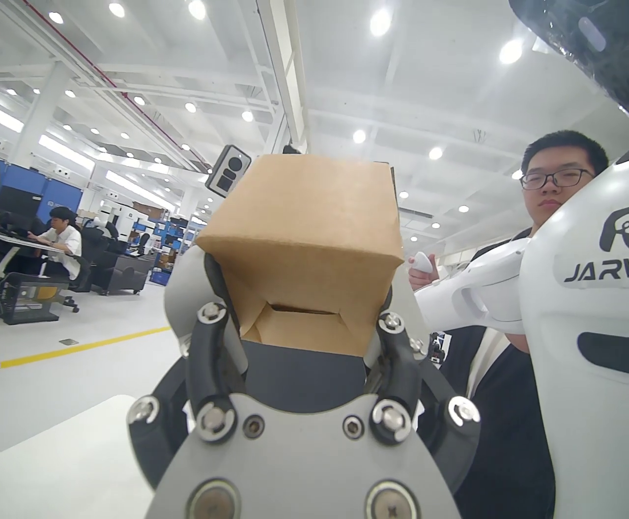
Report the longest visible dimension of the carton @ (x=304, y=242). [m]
~0.109 meters
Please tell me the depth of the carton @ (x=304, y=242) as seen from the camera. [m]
~0.085 meters
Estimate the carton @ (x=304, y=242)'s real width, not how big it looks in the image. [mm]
~77 millimeters
